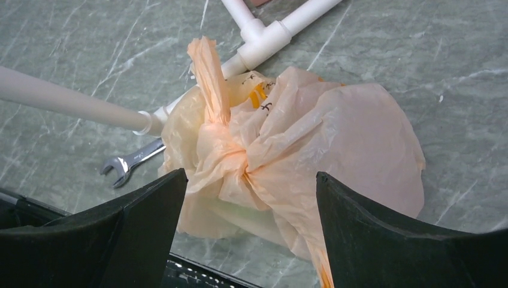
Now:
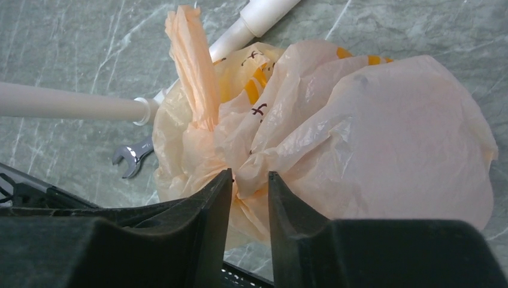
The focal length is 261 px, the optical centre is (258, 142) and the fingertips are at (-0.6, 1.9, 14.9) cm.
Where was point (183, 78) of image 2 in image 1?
[202, 86]
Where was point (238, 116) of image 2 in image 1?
[247, 114]
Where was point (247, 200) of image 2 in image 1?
[253, 173]
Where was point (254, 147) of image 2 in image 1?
[263, 131]
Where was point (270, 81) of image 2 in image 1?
[273, 89]
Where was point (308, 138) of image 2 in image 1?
[306, 124]
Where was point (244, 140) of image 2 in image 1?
[255, 127]
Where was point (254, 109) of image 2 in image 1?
[262, 106]
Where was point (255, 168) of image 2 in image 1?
[263, 147]
